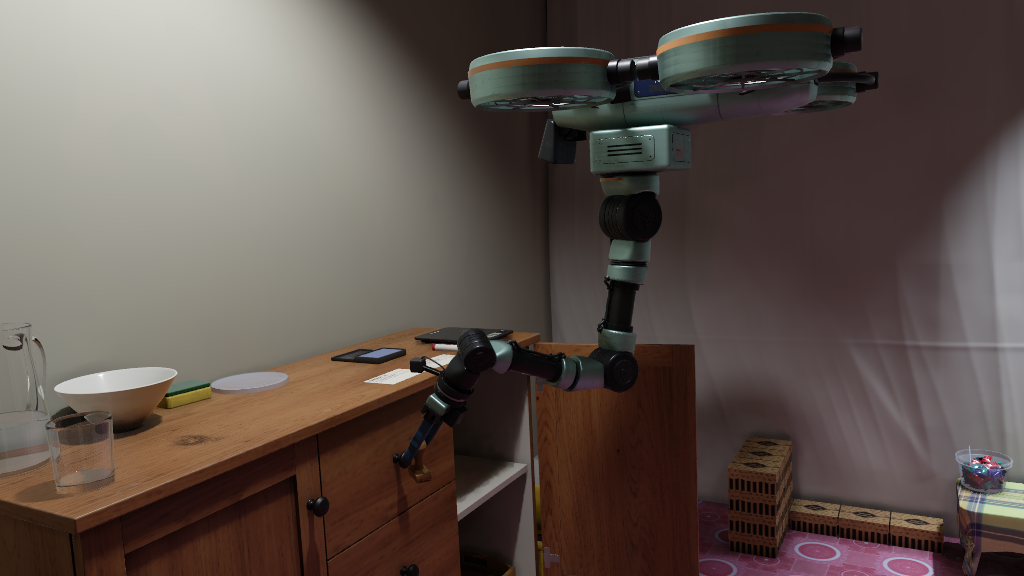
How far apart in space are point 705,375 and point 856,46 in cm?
189.7

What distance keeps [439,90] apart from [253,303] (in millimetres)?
998

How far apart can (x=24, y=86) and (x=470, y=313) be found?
1.522 metres

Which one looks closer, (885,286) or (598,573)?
(598,573)

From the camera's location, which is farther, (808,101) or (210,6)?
(210,6)

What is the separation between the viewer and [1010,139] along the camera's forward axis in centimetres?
233.1

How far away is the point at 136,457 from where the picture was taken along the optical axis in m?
1.150

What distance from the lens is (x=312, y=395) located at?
58.39 inches

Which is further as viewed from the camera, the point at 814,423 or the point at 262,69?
the point at 814,423

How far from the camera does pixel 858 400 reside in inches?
101.17

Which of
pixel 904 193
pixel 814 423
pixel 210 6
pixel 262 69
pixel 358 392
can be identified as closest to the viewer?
pixel 358 392

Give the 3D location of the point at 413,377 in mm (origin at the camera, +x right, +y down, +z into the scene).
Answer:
(-208, 189, 1598)

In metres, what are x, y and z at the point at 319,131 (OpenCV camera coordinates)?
(-0.487, -0.396, 1.916)

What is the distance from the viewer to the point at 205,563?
3.677 feet

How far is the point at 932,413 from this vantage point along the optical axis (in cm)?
246.0

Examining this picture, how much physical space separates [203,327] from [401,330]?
0.703 metres

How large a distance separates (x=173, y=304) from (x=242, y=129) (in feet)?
1.398

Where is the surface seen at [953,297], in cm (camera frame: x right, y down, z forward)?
(139.9, 3.0, 240.2)

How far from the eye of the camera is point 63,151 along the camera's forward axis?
1344 mm

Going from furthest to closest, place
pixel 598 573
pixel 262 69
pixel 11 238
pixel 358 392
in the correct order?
1. pixel 598 573
2. pixel 262 69
3. pixel 358 392
4. pixel 11 238

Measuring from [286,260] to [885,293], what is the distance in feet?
6.236

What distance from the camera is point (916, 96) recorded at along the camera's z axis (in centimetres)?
241.3

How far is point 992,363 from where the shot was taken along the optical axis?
93.67 inches
